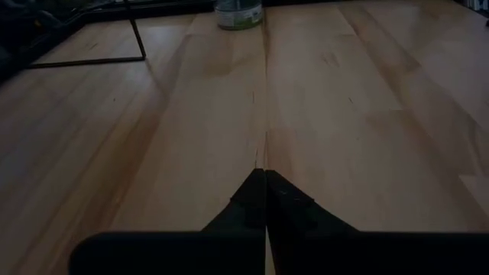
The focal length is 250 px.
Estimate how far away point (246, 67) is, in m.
0.328
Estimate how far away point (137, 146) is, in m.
0.235
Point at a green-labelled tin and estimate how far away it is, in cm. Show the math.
Location: (238, 12)
Edge pixels: (216, 14), (261, 14)
Apparent size = 261 − 216 = 45 px
True size ≈ 7.8 cm
Distance = focal length × true size / apparent size = 250 × 7.8 / 45 = 43.3 cm
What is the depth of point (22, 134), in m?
0.266
